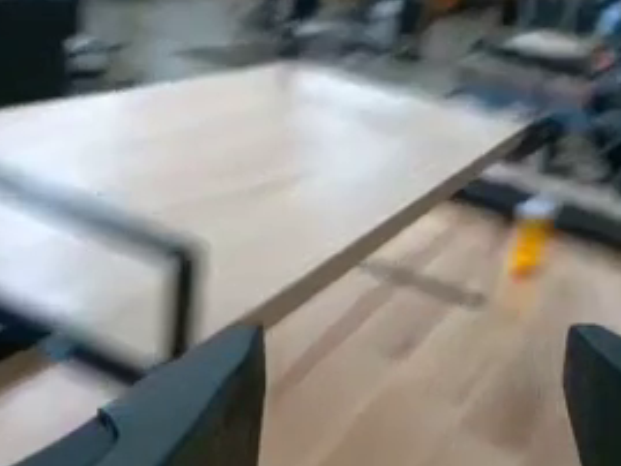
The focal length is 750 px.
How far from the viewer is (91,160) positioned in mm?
323

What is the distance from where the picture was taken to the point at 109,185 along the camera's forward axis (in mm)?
297

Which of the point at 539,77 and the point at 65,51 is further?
the point at 65,51

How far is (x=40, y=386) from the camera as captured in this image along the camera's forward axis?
1.354 ft

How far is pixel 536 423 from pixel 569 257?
29.0cm

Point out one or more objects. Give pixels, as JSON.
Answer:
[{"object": "shelf", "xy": [148, 204]}]

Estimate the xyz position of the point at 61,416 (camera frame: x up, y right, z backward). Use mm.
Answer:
(-94, -127, -393)

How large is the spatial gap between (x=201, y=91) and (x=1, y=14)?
2.44 m

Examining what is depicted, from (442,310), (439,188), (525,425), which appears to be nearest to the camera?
(439,188)

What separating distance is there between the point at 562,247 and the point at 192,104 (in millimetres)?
430

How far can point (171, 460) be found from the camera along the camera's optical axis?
0.223ft

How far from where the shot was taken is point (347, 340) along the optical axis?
0.50 metres

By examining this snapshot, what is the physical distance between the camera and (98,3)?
391.0 centimetres

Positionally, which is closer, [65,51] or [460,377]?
[460,377]

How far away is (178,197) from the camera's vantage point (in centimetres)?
29.7

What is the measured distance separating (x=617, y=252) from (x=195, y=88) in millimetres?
465

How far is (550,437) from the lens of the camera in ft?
1.40

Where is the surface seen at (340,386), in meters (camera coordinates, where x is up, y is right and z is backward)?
(-0.091, 0.018, -0.446)
